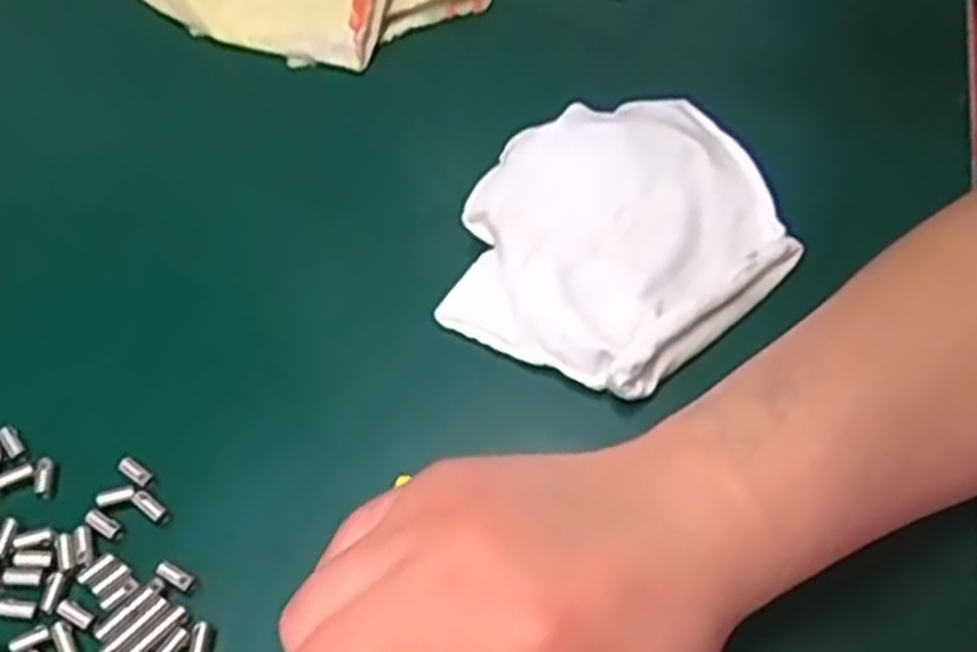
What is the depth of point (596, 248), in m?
0.32
